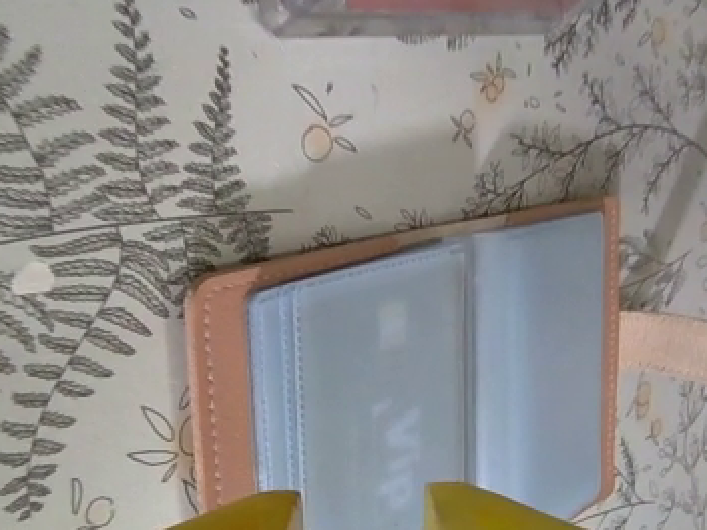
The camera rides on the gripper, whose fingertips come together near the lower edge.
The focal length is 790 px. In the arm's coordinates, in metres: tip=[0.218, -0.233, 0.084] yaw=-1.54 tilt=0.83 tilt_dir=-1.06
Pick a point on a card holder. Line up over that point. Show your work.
Card holder: at (424, 418)
Going straight down, the gripper lands at: (96, 399)
Error right in the image ≈ 0.078 m
Error up in the image ≈ -0.020 m
Image right, in the arm's axes = (cos(yaw), sin(yaw)) = (cos(-1.54), sin(-1.54)) = (0.031, -1.000)
Image up, in the arm's axes = (-sin(yaw), cos(yaw)) = (1.000, 0.031)
Move = error right × image right + error up × image up = 0.078 × (0.031, -1.000) + (-0.020) × (1.000, 0.031) = (-0.018, -0.079) m
New position = tip + move = (0.218, -0.233) + (-0.018, -0.079) = (0.200, -0.312) m
Distance to move = √((-0.018)² + (-0.079)²) = 0.081 m
Lined up before moving (within 0.02 m)? 0.081 ≥ 0.02, so no
